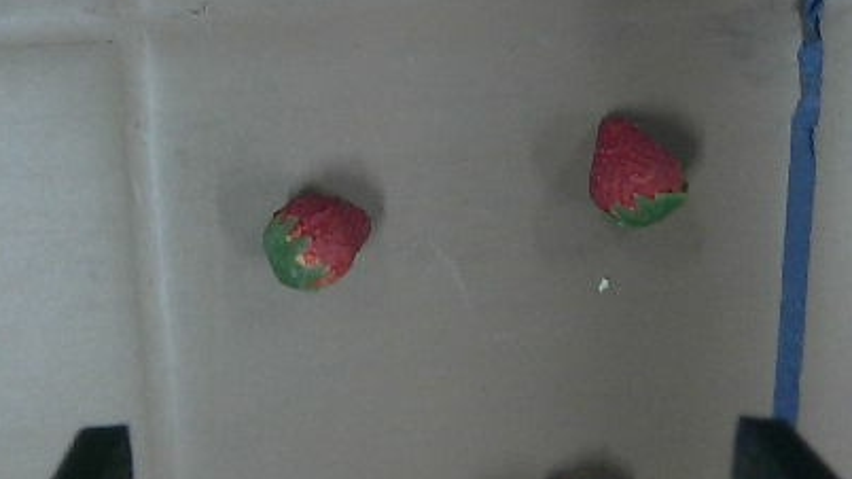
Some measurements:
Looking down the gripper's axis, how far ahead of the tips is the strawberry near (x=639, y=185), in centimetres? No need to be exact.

17 centimeters

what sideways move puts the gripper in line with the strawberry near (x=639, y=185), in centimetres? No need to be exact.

right 8 centimeters

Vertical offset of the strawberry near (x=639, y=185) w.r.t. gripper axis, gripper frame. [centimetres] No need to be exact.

up 1 centimeter

